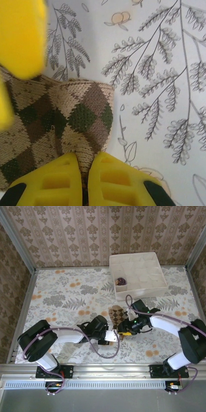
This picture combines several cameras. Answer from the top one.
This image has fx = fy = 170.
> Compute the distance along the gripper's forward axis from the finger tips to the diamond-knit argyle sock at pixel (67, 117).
0.6 cm
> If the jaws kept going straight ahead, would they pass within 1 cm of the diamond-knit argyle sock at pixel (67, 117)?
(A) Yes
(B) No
B
